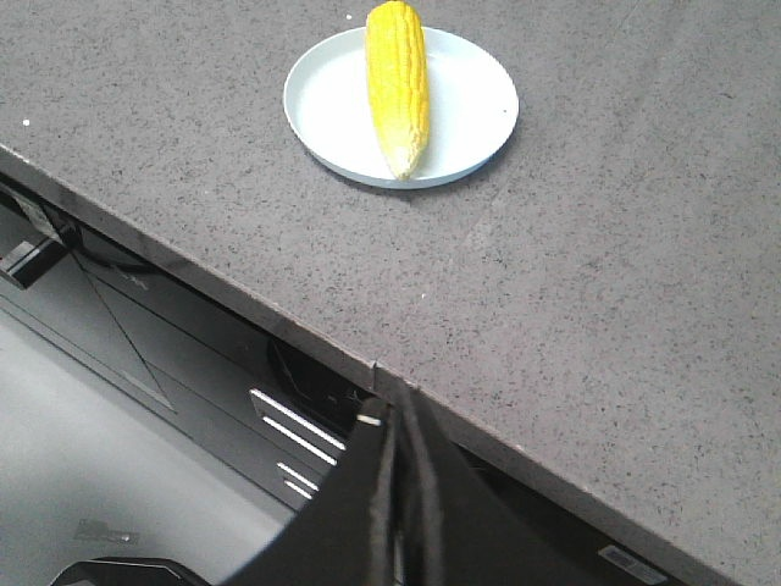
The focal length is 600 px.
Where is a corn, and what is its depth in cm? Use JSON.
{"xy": [397, 73], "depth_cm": 44.6}
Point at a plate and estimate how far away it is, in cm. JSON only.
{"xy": [472, 94], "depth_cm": 50.8}
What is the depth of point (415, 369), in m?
0.366
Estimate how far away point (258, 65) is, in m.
0.525
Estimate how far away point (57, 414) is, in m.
1.173
